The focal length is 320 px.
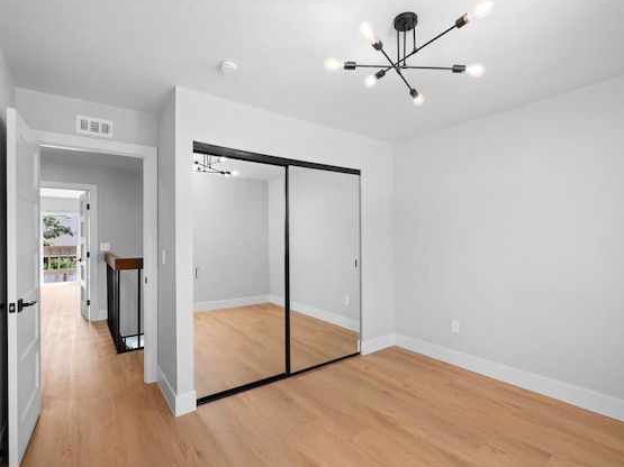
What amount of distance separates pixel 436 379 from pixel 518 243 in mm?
1506

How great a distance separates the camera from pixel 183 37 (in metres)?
1.97

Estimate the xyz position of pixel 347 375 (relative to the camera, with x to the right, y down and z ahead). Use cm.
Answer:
(36, 141, 319)

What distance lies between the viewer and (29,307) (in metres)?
2.26

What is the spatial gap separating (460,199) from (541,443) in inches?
85.9

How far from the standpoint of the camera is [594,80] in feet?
7.90

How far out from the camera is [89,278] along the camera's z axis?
17.5 feet

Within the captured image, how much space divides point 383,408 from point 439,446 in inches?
21.1

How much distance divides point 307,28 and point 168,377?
2822 mm

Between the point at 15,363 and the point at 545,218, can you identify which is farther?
the point at 545,218

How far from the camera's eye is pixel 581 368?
2535 millimetres

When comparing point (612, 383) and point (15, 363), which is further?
point (612, 383)

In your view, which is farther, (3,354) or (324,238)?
(324,238)

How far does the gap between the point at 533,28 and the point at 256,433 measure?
3.09 metres

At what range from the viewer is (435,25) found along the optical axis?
5.89 feet

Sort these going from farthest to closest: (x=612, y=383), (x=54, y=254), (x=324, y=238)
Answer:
(x=54, y=254) → (x=324, y=238) → (x=612, y=383)

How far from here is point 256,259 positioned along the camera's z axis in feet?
10.7

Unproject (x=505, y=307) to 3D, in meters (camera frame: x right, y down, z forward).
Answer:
(1.84, 0.70, 3.01)

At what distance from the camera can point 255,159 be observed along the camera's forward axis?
3.03m

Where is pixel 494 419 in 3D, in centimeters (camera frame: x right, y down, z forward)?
(138, 141, 240)

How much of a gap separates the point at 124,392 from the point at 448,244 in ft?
11.2

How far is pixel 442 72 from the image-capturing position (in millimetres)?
2306

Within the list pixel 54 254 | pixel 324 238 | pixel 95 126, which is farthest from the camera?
pixel 54 254
